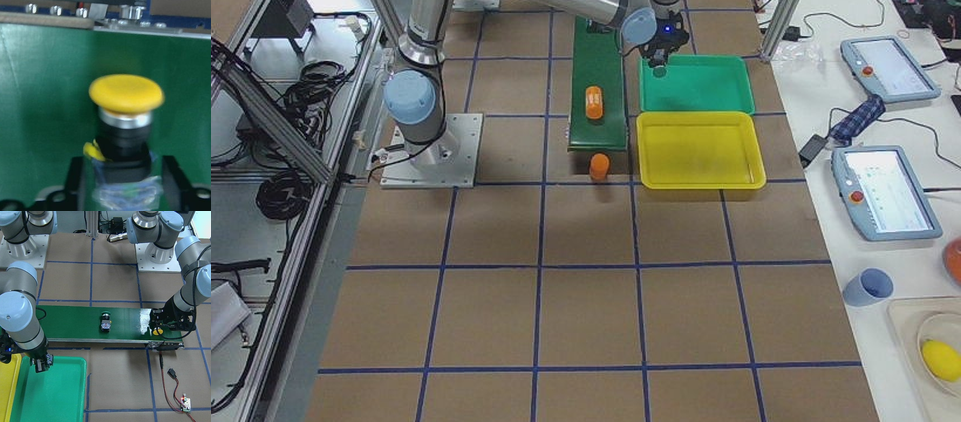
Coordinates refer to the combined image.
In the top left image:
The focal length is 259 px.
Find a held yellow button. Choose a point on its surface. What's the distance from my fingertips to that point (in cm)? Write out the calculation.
Where the fingertips would meet: at (122, 171), depth ~ 16.0 cm
Held yellow button: at (126, 94), depth ~ 13.0 cm
Ahead = object depth - fingertip depth = 13.0 - 16.0 = -3.0 cm
Right of the fingertips ~ 0.0 cm
Down from the fingertips ~ -4.9 cm
Straight-line distance = sqrt(ahead**2 + right**2 + down**2) = sqrt((-3.0)**2 + 0.0**2 + (-4.9)**2) = 5.7 cm
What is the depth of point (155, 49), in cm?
15.4
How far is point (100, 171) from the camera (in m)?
0.14
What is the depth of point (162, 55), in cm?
15.6
